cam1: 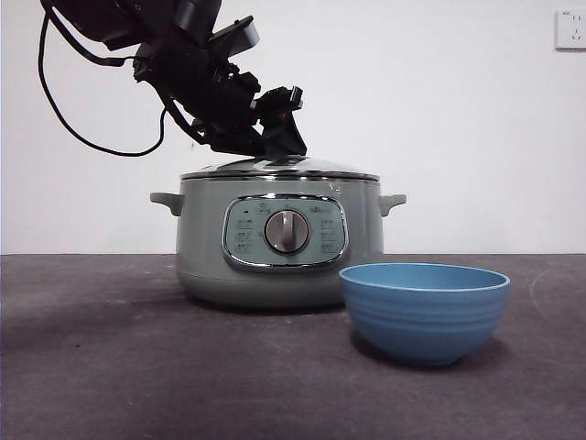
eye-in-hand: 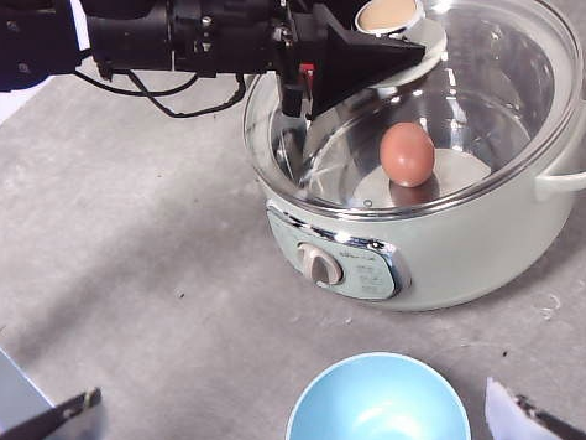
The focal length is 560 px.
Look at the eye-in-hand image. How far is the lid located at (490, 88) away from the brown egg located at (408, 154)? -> 92 mm
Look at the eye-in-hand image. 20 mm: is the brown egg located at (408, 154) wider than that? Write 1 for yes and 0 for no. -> 1
